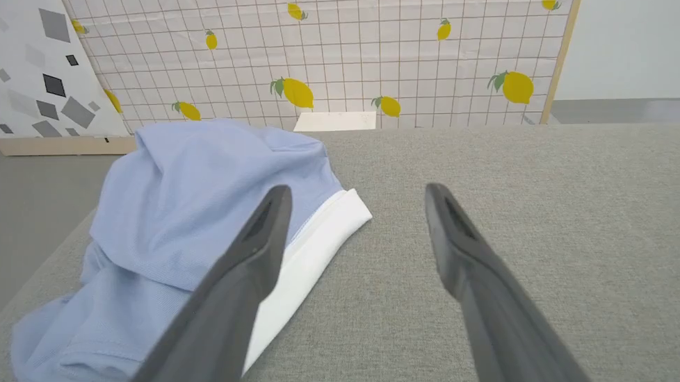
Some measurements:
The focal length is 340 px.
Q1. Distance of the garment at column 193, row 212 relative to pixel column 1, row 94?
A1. Around 50.5 inches.

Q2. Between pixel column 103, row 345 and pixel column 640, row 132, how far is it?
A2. About 22.2 inches.

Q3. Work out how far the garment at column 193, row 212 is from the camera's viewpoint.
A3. Estimated at 10.0 inches.

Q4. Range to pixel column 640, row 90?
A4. Its depth is about 39.8 inches.

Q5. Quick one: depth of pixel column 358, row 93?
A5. Approximately 36.2 inches.

